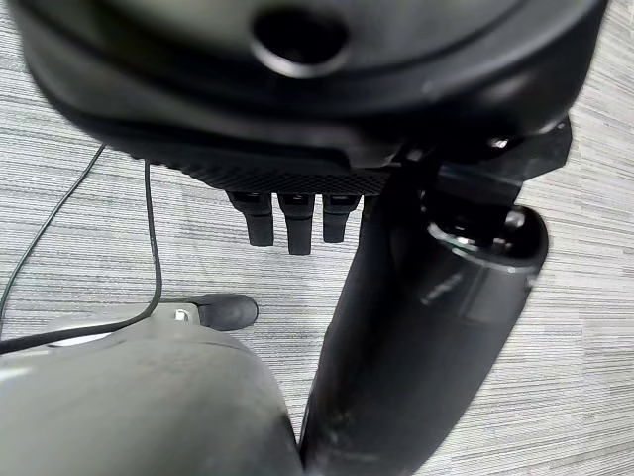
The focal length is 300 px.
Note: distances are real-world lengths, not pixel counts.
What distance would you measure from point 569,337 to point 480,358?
1.05 m

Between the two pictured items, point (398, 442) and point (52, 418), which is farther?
point (52, 418)

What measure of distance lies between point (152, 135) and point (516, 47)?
0.06 meters

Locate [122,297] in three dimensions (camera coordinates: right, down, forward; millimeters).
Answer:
(-356, 81, 516)

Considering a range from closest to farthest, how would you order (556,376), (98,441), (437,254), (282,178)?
(437,254), (282,178), (98,441), (556,376)

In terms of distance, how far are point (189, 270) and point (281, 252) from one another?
169 mm

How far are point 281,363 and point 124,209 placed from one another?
39.5 cm

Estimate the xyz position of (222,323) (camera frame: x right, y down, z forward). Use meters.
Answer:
(-0.188, 0.128, 0.521)

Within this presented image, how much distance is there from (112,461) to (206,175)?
100 mm

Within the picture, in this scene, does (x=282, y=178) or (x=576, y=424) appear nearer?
(x=282, y=178)

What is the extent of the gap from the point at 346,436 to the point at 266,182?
0.255 ft

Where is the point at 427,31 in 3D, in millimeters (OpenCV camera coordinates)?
(14, -31, 43)

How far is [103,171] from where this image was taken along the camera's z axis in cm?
51.7

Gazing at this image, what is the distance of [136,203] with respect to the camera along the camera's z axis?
0.53 m

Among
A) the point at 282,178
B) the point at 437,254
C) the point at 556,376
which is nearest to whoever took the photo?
the point at 437,254

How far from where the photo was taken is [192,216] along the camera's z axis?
0.56 meters

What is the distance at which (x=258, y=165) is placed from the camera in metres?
0.07

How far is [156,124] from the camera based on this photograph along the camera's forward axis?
56mm

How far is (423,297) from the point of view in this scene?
6.3cm

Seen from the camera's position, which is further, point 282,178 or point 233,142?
point 282,178

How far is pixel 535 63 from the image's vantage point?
0.144 feet

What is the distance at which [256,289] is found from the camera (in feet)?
1.90

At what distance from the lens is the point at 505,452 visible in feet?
2.49
